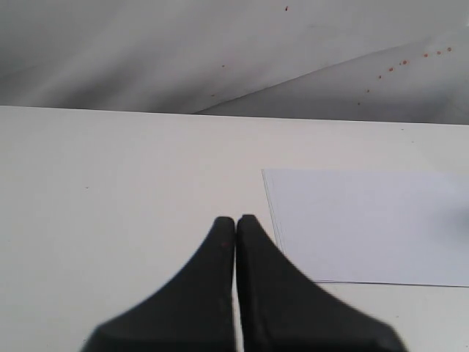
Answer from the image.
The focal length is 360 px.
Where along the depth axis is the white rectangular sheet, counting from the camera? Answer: Approximately 43.9cm
